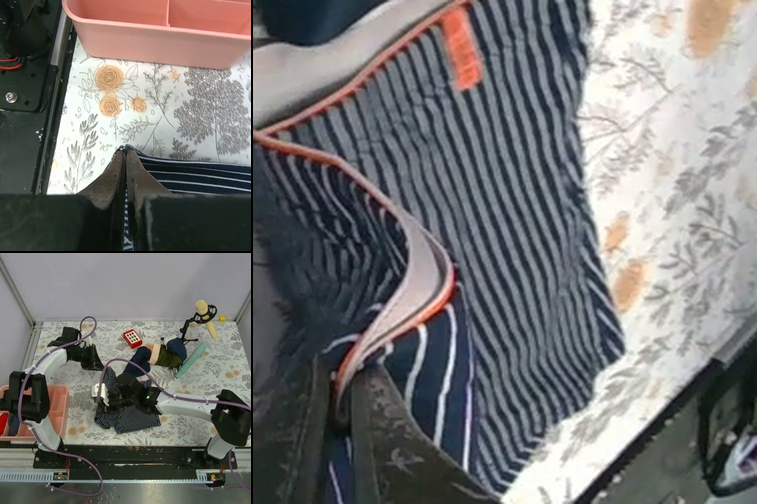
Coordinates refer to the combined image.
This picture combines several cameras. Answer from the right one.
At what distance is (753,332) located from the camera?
625 mm

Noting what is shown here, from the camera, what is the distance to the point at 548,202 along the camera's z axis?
1.224 ft

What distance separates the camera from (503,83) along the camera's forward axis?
331 mm

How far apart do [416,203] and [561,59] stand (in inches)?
3.49

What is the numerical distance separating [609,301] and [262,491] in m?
0.359

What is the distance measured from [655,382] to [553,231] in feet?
0.614

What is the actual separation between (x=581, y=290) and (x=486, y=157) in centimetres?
10.4

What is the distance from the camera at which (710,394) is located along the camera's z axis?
23.38 inches

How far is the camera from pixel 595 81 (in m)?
0.387

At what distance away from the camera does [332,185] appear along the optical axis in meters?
0.208

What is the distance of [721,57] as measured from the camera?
0.473 m

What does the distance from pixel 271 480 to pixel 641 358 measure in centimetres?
43.4

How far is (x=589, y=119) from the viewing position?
392 millimetres

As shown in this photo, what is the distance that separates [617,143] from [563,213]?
2.03 inches

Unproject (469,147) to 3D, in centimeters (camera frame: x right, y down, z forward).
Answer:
(-1.5, -3.9, 32.7)

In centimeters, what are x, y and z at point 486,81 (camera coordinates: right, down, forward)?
(-0.8, -6.3, 32.4)

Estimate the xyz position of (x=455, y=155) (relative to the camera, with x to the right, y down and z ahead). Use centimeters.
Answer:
(-2.0, -3.5, 32.2)

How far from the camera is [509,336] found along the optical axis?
1.238 feet
